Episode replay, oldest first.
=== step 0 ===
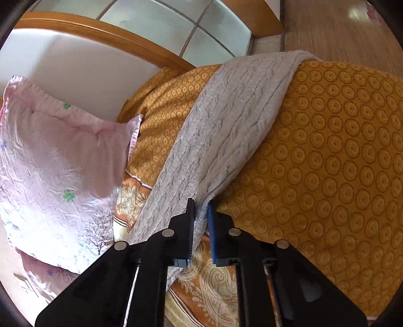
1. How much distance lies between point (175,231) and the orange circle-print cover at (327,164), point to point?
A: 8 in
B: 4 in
B
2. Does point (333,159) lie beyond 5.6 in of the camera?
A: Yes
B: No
B
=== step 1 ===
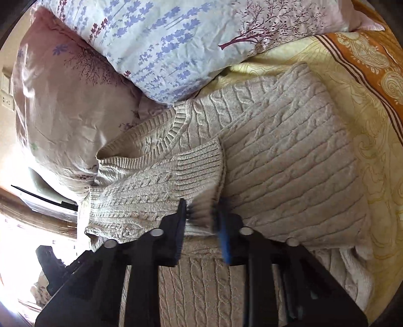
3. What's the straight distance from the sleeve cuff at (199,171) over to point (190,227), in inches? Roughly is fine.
2 in
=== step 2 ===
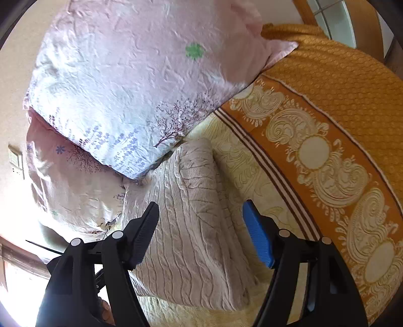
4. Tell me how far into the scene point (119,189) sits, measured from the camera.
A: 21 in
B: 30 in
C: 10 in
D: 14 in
D
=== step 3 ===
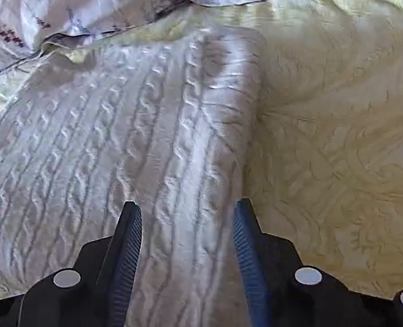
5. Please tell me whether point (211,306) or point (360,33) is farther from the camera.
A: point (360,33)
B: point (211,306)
A
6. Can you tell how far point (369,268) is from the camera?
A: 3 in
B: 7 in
B
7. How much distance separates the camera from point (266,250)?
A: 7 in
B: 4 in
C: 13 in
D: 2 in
B
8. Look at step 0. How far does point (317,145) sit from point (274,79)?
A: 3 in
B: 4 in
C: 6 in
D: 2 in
D
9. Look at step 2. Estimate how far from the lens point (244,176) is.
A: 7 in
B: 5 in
A
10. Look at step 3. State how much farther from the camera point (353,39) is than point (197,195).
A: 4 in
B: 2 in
A
